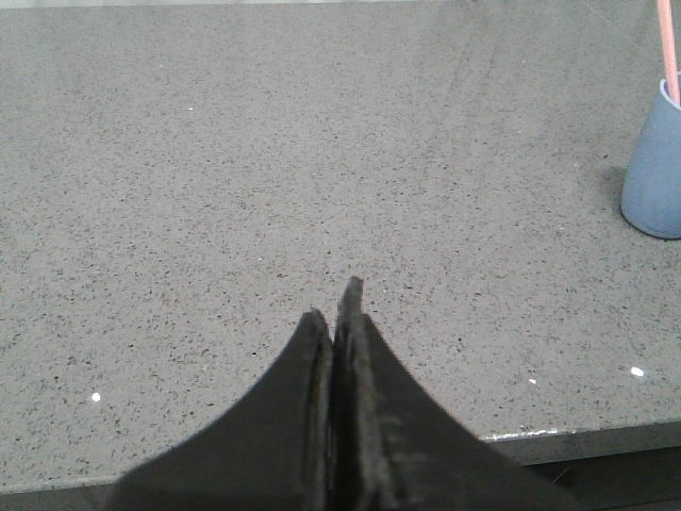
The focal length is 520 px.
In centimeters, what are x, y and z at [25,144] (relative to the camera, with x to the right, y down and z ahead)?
(-28.7, -8.0, 47.8)

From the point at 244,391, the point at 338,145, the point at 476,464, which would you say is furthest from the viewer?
the point at 338,145

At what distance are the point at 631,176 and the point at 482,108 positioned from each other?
182 mm

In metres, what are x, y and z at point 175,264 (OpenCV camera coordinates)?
(-0.119, 0.023, 0.373)

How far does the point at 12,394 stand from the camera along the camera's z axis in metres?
0.298

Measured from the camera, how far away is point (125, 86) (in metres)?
0.560

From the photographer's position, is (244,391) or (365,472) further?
(244,391)

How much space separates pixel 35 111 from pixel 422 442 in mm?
567

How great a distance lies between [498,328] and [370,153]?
0.679 ft

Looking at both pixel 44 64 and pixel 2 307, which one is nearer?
pixel 2 307

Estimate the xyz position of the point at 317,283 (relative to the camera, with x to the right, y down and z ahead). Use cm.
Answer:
(-1.6, 3.6, 36.2)

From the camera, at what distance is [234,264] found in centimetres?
37.4

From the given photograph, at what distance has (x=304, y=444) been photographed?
2.63 inches

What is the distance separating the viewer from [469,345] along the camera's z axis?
0.327 m

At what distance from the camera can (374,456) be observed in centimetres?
6.9

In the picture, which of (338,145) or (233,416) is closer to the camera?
(233,416)

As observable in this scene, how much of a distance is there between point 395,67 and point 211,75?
208mm

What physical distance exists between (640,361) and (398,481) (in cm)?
31.9

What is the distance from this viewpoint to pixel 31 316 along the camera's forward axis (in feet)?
1.109

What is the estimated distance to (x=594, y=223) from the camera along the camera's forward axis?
413 mm

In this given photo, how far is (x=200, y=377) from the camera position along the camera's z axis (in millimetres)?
308

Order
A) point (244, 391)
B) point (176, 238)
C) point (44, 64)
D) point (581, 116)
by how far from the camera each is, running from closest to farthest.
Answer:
point (244, 391), point (176, 238), point (581, 116), point (44, 64)

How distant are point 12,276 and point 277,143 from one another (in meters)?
0.237
